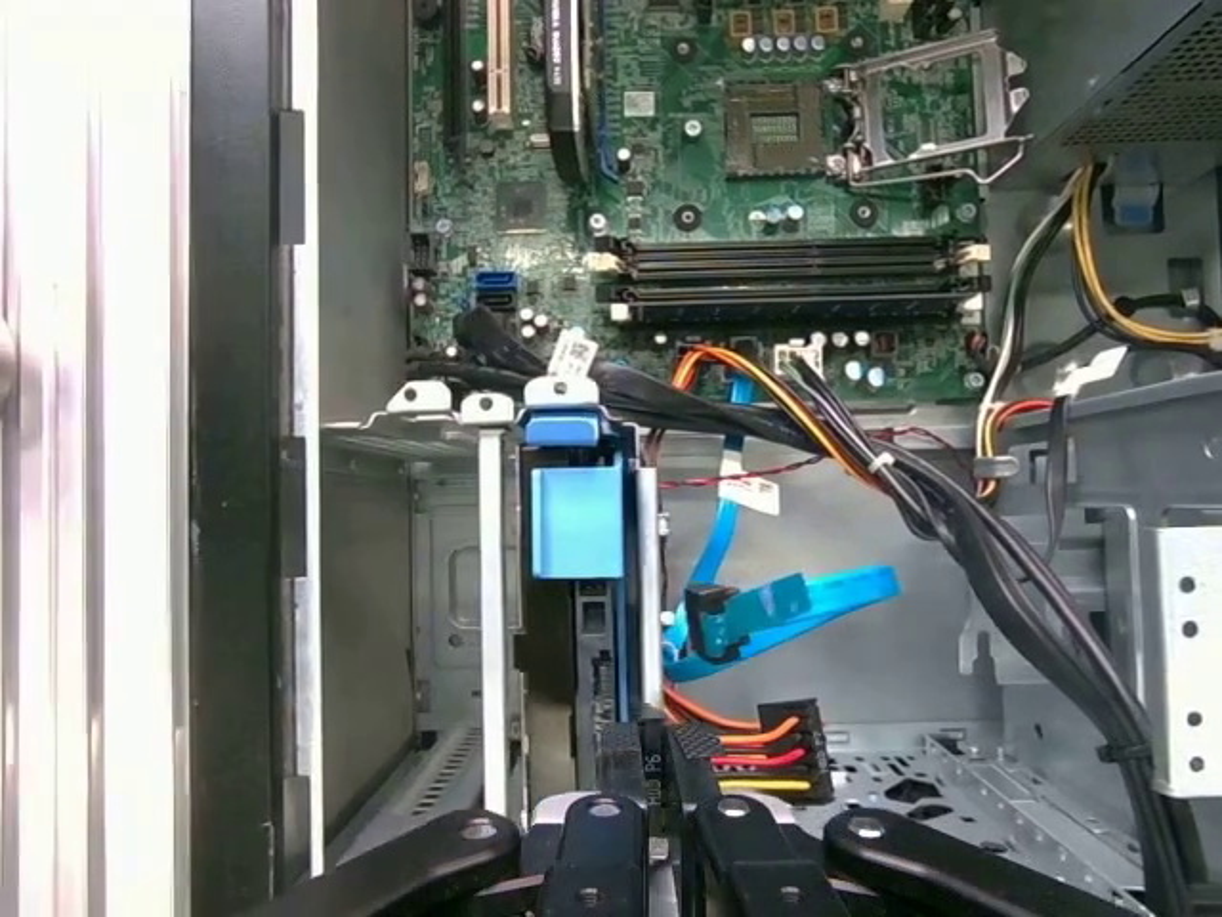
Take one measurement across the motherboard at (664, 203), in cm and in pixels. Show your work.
Actual size ≈ 24.2 cm
Edges: (411, 203), (980, 203)
Size in the image = 980 - 411 = 569 px
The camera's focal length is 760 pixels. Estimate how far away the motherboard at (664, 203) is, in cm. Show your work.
Distance from the camera = focal length × actual size / size in the image = 760 × 24.2 / 569 = 32.3 cm
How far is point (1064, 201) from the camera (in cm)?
30.7
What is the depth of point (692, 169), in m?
0.324
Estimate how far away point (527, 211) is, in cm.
32.5
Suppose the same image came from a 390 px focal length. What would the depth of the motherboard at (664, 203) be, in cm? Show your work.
Distance from the camera = focal length × actual size / size in the image = 390 × 24.2 / 569 = 16.6 cm
